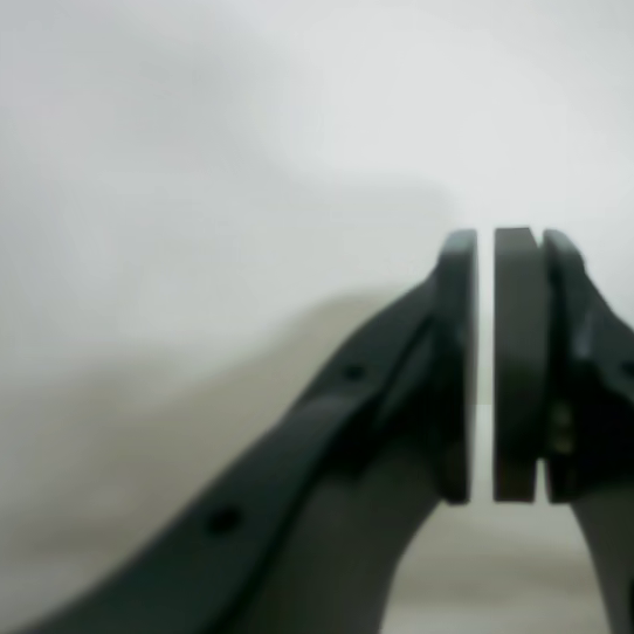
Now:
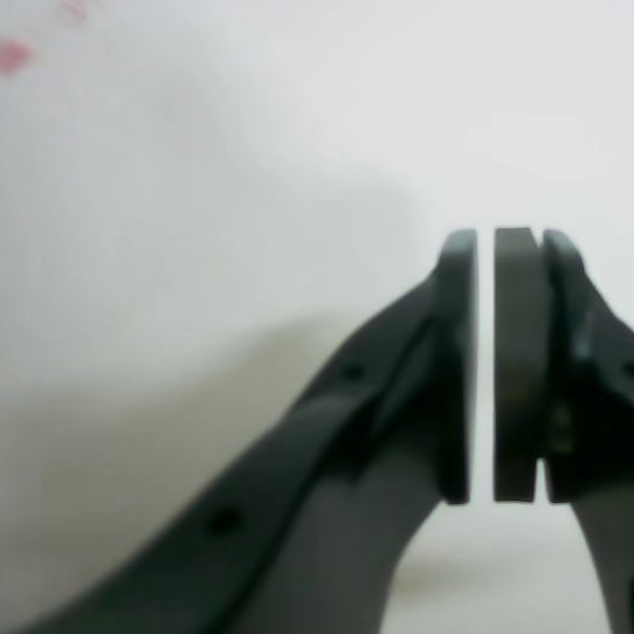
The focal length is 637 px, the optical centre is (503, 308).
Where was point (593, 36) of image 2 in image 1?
out of view
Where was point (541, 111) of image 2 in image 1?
[382, 22]
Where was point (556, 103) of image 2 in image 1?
[397, 10]
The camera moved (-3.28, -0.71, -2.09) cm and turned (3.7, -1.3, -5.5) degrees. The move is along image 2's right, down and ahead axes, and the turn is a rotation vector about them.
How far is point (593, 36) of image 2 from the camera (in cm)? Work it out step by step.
Match in image 1: out of view, so can't triangulate
Depth by eye ≈ 18.5 cm
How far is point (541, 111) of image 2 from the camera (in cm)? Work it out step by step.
Match in image 1: (382, 22)
Lens distortion: small
Corrected for the turn = (382, 22) rotated by (-3.7, 1.3, 5.5) degrees = (425, 62)
Parallax in x = 425 - 541 = -116 px
Pixels from centre = 425 - 503 = -78 px
Depth = (focal length · move right - pixels from centre · move ahead) / parallax = (637 · (-3.28) - (-78) · (-2.09)) / (-116) = (-2089.36 - 163.02) / (-116) = -2252.38 / (-116) = 19.4 cm
